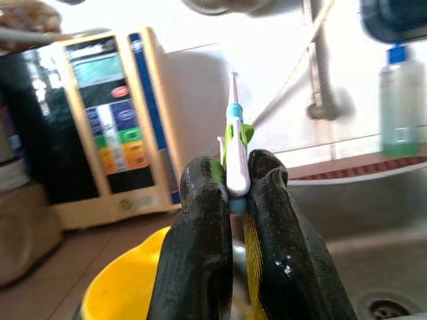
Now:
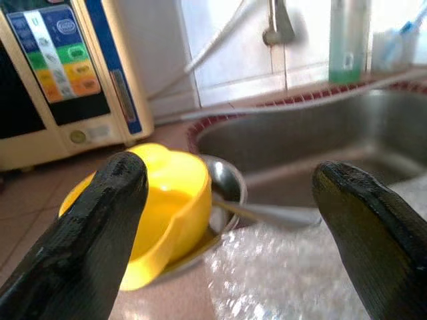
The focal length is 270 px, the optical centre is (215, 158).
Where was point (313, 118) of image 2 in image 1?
[362, 194]
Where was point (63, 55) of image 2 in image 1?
[121, 137]
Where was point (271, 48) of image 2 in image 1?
[316, 122]
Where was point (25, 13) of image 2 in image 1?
[97, 107]
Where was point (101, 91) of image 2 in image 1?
[148, 166]
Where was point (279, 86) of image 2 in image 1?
[326, 158]
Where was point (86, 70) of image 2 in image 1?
[138, 148]
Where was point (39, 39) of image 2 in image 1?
[105, 126]
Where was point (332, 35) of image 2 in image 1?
[381, 110]
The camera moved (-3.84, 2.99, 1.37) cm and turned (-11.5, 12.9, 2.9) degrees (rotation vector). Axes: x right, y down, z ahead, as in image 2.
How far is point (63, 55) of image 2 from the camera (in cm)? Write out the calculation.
Same point in image 1: (121, 137)
Lens distortion: small
With the camera's turn undone = (121, 137) rotated by (11.5, -12.9, -2.9) degrees = (37, 82)
Parallax in y = 82 − 55 = 27 px
Pixels from centre = 82 − 158 = -76 px
Depth = (focal length × move down − pixels from centre × move ahead) ÷ parallax = (270 × 2.99 − (-76) × 1.37) ÷ 27 = (807.3 − (-104.12)) ÷ 27 = 911.42 ÷ 27 = 33.8 cm
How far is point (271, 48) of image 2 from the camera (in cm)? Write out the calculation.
Same point in image 1: (316, 122)
Lens distortion: small
With the camera's turn undone = (316, 122) rotated by (11.5, -12.9, -2.9) degrees = (251, 64)
Parallax in x = 251 − 271 = -20 px
Pixels from centre = 251 − 215 = 36 px
Depth = (focal length × move right − pixels from centre × move ahead) ÷ parallax = (270 × (-3.84) − 36 × 1.37) ÷ (-20) = (-1036.8 − 49.32) ÷ (-20) = -1086.12 ÷ (-20) = 54.3 cm
